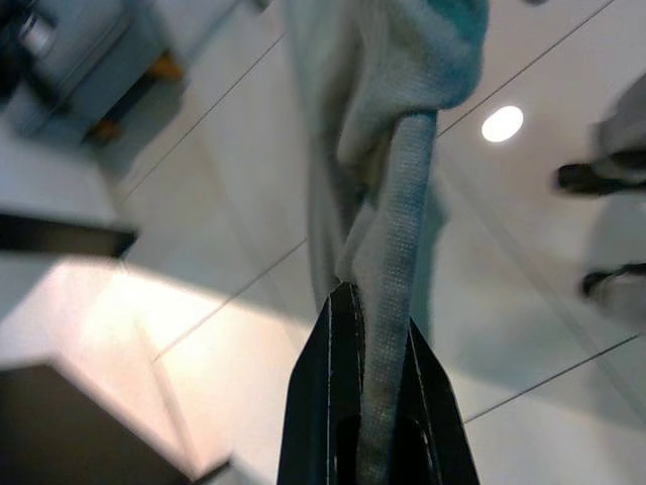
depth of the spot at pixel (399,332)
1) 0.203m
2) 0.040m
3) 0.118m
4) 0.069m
4
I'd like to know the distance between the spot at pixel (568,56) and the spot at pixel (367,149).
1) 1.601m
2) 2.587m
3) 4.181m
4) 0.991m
4
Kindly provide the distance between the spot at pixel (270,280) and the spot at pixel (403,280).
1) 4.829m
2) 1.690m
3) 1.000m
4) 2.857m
3
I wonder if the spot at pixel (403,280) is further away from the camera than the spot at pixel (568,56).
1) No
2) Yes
1
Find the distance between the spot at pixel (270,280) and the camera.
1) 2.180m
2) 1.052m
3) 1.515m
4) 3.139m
2
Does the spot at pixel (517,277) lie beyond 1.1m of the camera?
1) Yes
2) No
2
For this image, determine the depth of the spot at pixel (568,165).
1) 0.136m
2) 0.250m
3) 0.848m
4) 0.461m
3
